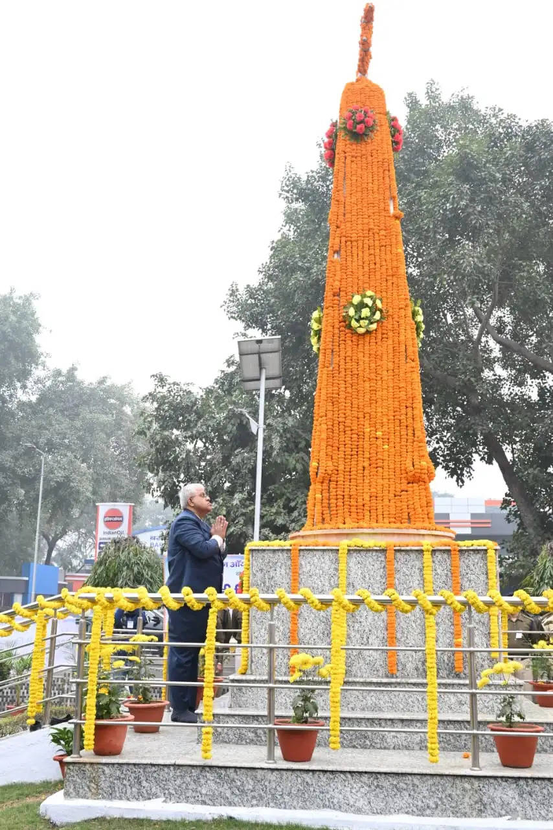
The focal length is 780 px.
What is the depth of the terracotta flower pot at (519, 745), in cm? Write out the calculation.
Endpoints: (489, 729), (543, 729)
Physical size ~ 33.3 cm
Size in pixels = 543 - 489 = 54 px
Distance = focal length * physical size / size in pixels = 780 * 33.3 / 54 = 481.0 cm
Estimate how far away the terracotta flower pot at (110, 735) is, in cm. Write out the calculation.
Endpoints: (113, 718), (113, 756)
Physical size ~ 24.3 cm
Size in pixels = 756 - 718 = 38 px
Distance = focal length * physical size / size in pixels = 780 * 24.3 / 38 = 498.8 cm
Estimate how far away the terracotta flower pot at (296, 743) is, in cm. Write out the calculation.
Endpoints: (274, 724), (323, 724)
Physical size ~ 30.2 cm
Size in pixels = 323 - 274 = 49 px
Distance = focal length * physical size / size in pixels = 780 * 30.2 / 49 = 480.7 cm
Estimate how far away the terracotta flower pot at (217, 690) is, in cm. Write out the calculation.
Endpoints: (223, 677), (197, 709)
Physical size ~ 38.6 cm
Size in pixels = sqrt((223 - 197)**2 + (709 - 677)**2) = 41 px
Distance = focal length * physical size / size in pixels = 780 * 38.6 / 41 = 734.3 cm
